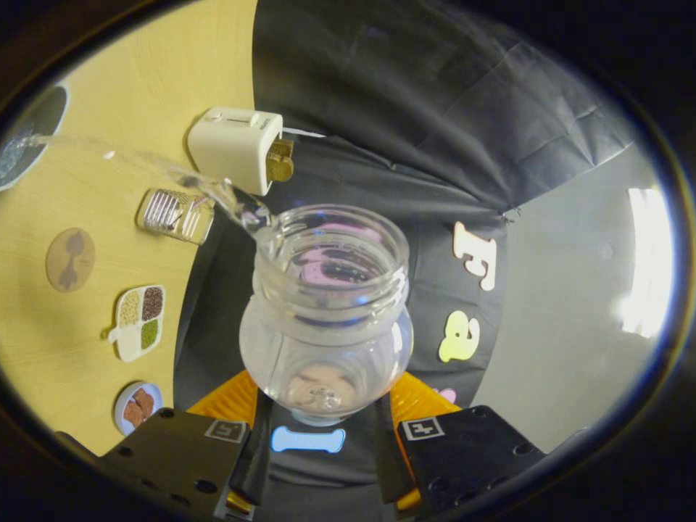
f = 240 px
[request] How far back from the lens is the white toaster near (238, 148) (inches)? A rough figure will do. Leave out the unit.
[reply] 13
[request] Which is nearer in depth, the divided snack tray near (138, 321) or pixel (215, 399)?
[reply] pixel (215, 399)
[request] Which is nearer to the camera, would you say: pixel (518, 358) or pixel (418, 386)?
[reply] pixel (418, 386)
[request] Would you say pixel (383, 127) lies more than 60 inches from where the camera is?
[reply] nope
[request] Guess how far pixel (330, 411) is from the lens. Give it in inches. A rough figure will do. Leave out the unit.
[reply] 3
[request] How far back from the lens is pixel (324, 140) (inches)? A rough figure will do. Leave out the unit.
[reply] 36
